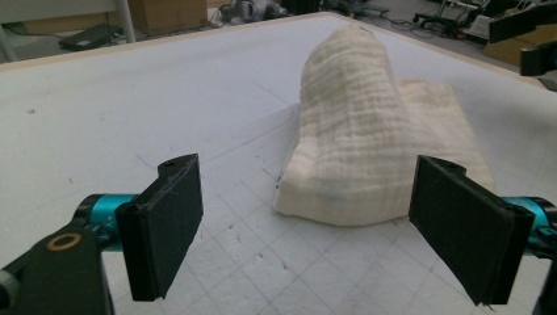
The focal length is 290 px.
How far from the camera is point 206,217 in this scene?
0.174 metres

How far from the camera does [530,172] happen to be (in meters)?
0.240

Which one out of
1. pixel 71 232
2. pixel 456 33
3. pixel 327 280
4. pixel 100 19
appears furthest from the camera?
pixel 456 33

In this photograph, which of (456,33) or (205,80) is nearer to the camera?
(205,80)

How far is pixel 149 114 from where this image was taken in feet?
0.812

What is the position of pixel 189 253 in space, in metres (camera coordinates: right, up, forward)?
(-0.048, -0.052, 0.154)

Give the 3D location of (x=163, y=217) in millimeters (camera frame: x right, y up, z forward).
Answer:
(-29, -15, 71)

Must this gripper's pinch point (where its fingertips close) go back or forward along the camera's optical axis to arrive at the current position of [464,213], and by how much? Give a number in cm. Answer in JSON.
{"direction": "back", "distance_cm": 3.9}

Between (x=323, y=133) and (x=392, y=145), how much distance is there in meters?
0.042

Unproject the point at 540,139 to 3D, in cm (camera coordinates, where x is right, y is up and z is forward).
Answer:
(26.2, 1.8, 28.3)

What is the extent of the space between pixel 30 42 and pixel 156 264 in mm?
2453

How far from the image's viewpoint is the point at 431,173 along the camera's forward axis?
0.295 feet

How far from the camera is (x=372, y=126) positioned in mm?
170

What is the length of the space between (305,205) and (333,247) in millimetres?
29

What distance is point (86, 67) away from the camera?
0.993 feet

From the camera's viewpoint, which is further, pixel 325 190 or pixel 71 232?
pixel 325 190

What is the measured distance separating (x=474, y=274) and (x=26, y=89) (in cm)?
35.0

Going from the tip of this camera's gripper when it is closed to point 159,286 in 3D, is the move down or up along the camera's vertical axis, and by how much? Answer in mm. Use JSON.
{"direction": "down", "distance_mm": 24}

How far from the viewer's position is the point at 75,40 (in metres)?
1.823

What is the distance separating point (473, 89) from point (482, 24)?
3.120 metres

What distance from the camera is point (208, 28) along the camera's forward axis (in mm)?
2315

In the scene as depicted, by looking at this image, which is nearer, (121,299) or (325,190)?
(121,299)

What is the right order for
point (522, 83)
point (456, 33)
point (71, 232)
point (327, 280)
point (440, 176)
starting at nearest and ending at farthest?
point (71, 232)
point (440, 176)
point (327, 280)
point (522, 83)
point (456, 33)

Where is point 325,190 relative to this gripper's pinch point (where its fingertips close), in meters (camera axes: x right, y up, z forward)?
(0.017, -0.012, 0.051)

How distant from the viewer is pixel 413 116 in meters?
0.193

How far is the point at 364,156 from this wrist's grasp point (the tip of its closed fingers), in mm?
66

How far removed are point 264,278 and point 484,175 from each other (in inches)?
6.18
